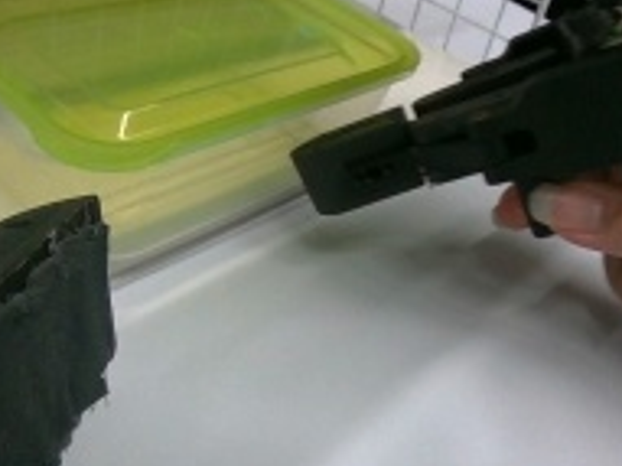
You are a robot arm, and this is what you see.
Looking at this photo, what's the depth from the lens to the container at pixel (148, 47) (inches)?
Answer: About 10.6 inches.
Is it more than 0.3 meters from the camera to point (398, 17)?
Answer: Yep
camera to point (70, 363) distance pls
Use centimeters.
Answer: 8.5 centimeters from the camera.
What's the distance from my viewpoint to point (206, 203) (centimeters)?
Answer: I'd say 24.8 centimeters.
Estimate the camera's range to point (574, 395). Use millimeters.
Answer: Roughly 233 millimeters.
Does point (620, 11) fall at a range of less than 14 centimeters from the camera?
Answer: Nope
